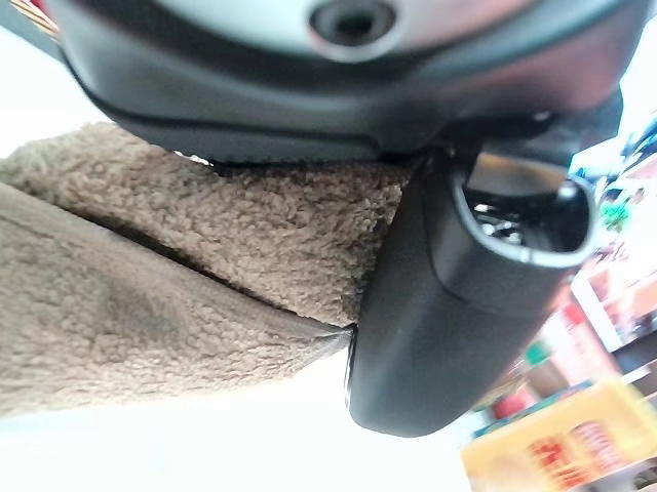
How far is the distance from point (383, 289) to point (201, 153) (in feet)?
0.166

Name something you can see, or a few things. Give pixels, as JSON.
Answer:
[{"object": "cloth", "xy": [155, 267]}]

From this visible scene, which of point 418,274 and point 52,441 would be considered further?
point 52,441

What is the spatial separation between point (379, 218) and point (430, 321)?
2.7cm

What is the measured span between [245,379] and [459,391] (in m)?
0.060

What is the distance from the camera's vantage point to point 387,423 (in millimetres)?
87

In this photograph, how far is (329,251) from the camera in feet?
0.250

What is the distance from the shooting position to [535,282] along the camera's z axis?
0.180 ft

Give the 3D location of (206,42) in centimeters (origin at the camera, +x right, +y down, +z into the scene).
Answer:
(-1.9, -3.0, 4.3)

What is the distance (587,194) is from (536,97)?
23 millimetres

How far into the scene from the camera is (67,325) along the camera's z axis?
0.082m

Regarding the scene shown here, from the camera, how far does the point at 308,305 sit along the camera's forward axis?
0.269 feet

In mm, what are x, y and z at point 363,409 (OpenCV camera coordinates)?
(6, 42, 88)

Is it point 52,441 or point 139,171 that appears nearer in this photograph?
point 139,171

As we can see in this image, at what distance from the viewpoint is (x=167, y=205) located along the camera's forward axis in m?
0.074

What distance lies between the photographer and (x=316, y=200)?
0.072 metres

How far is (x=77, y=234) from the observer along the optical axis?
3.02 inches
